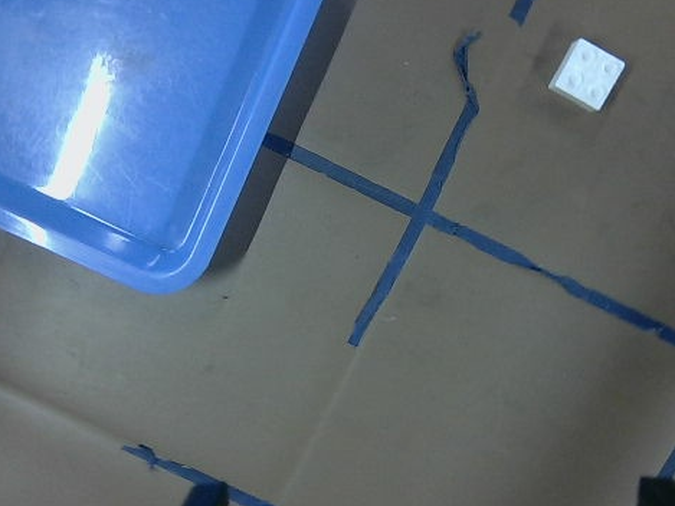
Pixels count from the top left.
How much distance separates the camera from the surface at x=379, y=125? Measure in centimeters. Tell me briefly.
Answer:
Looks like 43.1 centimetres.
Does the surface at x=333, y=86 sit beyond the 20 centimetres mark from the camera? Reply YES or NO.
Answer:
YES
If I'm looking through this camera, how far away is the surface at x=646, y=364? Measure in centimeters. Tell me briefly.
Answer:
I'd estimate 44.2 centimetres.
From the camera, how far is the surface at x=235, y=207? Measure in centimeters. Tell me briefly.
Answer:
About 44.9 centimetres.
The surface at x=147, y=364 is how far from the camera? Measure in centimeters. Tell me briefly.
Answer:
47.4 centimetres from the camera.
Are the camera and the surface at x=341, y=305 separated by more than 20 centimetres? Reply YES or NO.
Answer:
YES
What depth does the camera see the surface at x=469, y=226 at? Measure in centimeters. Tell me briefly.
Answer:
I'd say 43.7 centimetres.
